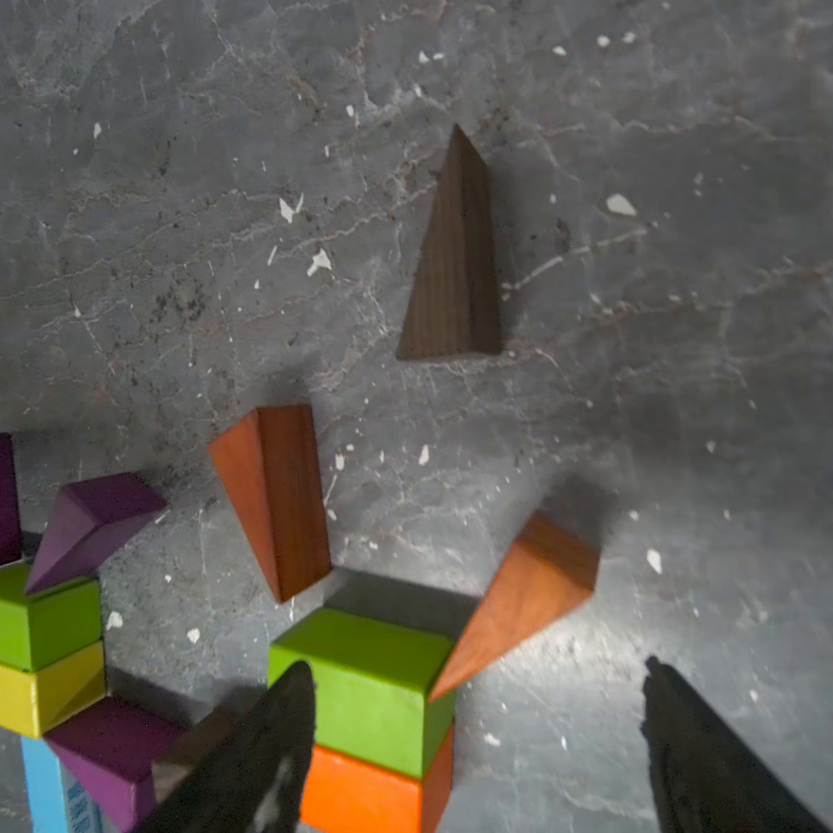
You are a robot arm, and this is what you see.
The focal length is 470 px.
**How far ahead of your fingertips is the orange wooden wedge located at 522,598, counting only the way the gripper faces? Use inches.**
1.4 in

